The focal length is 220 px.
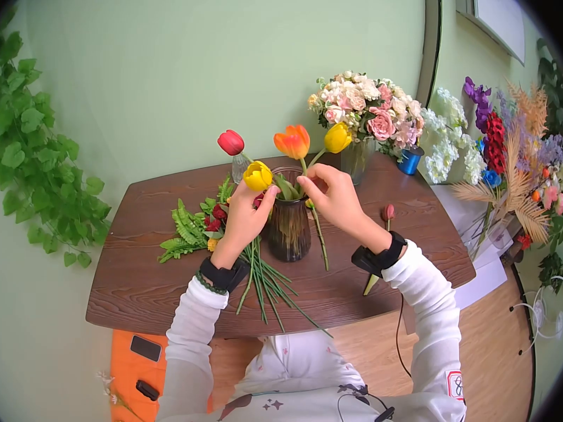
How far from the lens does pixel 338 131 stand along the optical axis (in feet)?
1.001

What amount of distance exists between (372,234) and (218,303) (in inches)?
10.40

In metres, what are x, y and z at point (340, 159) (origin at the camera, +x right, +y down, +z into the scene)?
(0.186, -0.161, 0.647)

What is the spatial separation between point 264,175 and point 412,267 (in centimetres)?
25.0

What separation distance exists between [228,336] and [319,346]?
237 mm

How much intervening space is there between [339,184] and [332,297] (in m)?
0.273

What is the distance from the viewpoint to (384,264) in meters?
0.291

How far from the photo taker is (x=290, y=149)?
0.263m

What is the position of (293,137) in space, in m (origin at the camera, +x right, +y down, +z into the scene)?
(0.016, -0.090, 0.254)

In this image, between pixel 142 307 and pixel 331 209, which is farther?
pixel 142 307

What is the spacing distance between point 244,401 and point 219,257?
0.780 feet

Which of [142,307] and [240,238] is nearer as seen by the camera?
[240,238]

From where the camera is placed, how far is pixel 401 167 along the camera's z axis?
28.49 inches

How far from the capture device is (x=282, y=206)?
38.2 centimetres

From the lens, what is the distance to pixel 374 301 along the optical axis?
0.433 meters

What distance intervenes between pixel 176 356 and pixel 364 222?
0.364 m

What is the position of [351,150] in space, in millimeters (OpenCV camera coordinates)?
(202, -175, 584)

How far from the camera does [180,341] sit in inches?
10.92

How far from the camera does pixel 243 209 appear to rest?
326 millimetres

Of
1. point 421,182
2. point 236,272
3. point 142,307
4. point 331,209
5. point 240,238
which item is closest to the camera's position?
point 331,209

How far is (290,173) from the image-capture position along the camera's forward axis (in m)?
0.412

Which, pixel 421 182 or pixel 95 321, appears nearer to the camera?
pixel 95 321

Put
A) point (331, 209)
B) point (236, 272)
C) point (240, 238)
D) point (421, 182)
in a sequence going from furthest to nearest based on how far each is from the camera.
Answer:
point (421, 182) > point (236, 272) > point (240, 238) > point (331, 209)
